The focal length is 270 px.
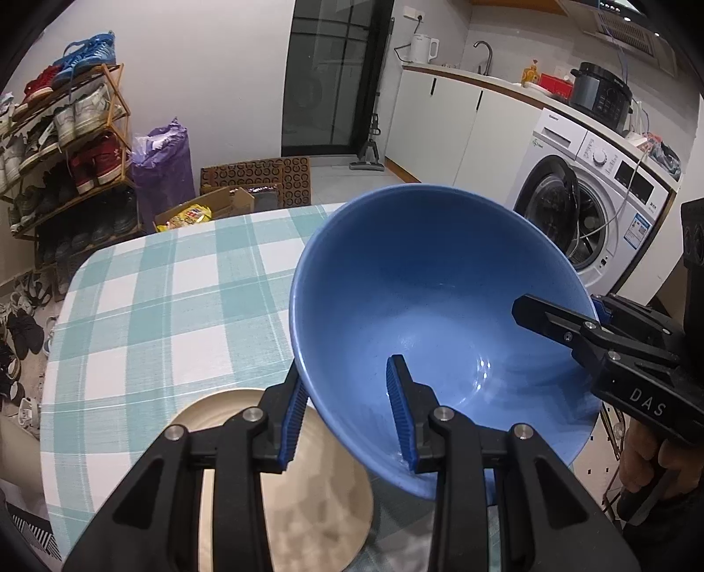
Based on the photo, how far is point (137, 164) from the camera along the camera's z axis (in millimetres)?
564

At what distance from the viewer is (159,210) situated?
71.5cm

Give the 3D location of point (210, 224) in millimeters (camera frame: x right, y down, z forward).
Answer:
(-273, -133, 464)

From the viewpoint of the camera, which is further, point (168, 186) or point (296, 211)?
point (168, 186)

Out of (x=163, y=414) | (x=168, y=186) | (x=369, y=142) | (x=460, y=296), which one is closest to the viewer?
(x=460, y=296)

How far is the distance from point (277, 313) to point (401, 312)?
0.692ft

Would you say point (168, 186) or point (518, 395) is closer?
point (518, 395)

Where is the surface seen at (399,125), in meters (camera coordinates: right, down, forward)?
(0.357, -1.215, 1.672)

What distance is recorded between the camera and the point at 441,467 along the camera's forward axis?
0.061 m

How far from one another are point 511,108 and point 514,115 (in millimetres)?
40

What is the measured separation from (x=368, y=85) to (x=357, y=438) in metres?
2.039

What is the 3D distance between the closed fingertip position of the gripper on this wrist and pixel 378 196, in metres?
0.090

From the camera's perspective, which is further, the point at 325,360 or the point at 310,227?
the point at 310,227

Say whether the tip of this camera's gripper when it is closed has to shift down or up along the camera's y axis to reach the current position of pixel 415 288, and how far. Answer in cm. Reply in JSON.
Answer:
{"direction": "up", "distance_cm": 3.7}

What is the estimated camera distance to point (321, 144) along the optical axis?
1.747 metres

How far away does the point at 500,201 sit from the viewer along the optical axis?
1.128m

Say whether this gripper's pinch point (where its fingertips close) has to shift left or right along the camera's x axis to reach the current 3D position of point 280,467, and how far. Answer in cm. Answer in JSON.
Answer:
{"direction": "left", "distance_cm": 1.9}

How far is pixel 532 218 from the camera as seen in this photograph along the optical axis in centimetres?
88.0

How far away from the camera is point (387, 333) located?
0.173 meters

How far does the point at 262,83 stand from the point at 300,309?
1139 mm

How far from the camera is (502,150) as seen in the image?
101.7cm

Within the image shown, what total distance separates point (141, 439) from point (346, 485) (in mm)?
225

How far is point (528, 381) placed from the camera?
0.464 ft

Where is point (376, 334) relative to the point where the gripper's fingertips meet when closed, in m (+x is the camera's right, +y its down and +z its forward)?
(0.017, -0.008, 0.037)

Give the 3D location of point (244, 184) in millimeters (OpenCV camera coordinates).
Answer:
(-449, -460, 1027)

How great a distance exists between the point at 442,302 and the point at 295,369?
0.414 feet

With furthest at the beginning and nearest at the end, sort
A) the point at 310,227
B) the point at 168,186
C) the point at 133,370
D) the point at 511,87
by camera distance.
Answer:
the point at 511,87 > the point at 168,186 > the point at 310,227 > the point at 133,370
